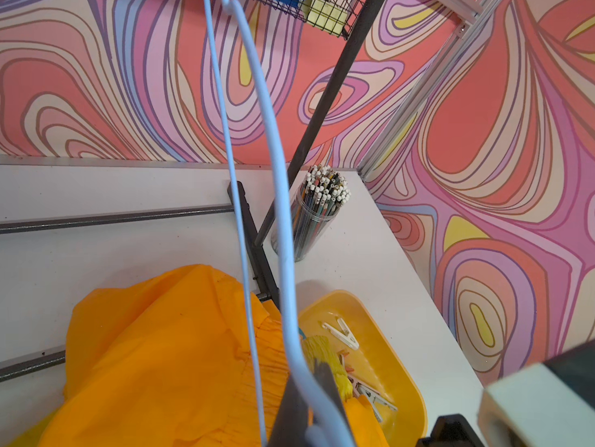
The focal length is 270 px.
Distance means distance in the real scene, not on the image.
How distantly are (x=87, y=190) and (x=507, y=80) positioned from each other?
83.4 centimetres

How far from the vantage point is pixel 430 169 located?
2.349 ft

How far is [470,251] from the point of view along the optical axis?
64.1 cm

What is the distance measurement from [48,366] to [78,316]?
6.6cm

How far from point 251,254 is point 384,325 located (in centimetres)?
31.1

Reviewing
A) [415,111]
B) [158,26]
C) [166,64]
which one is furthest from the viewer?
[415,111]

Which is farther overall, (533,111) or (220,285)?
(533,111)

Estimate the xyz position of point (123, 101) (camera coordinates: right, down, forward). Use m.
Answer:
(-0.304, -0.200, 0.490)

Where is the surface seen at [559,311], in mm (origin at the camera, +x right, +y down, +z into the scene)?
(501, 157, 503)

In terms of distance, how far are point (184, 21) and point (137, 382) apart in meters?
0.47

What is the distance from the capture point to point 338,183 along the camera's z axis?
45.6 cm

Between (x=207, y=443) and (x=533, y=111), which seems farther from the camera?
(x=533, y=111)

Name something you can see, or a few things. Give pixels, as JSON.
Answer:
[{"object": "yellow tray", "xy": [401, 362]}]

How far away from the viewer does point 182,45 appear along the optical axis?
1.508ft

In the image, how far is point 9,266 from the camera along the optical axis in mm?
381

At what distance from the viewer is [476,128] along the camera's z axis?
0.61 meters

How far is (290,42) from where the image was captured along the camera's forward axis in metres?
0.52

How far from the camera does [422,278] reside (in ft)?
2.49
